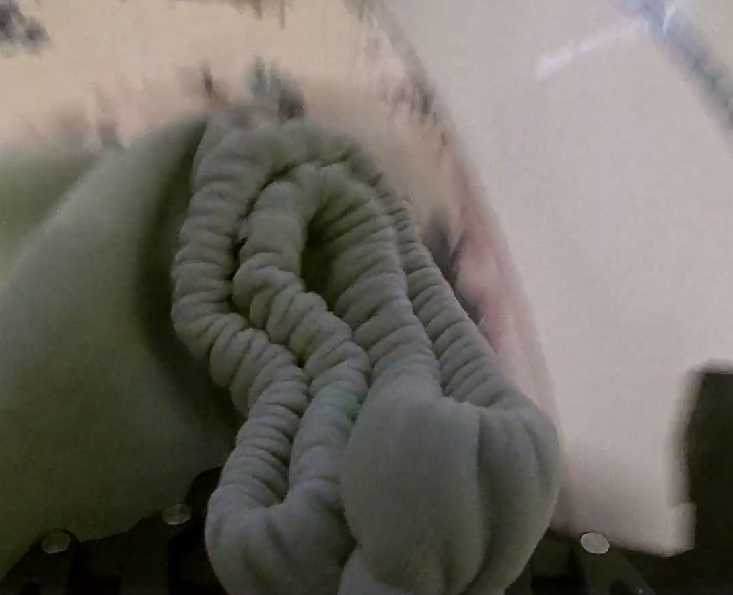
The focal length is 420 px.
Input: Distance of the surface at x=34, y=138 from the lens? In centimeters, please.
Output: Approximately 18.6 cm.
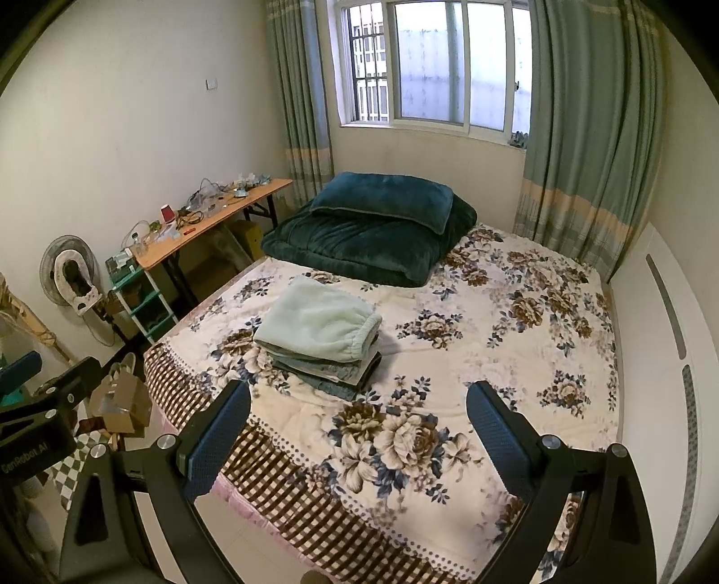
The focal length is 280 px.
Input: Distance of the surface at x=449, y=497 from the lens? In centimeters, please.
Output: Approximately 54.3 cm.
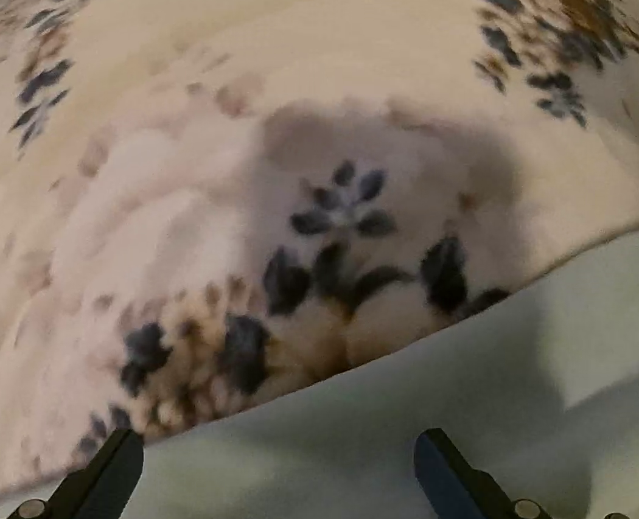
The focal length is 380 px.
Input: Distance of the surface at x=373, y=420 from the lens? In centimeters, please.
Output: Approximately 10.4 cm.
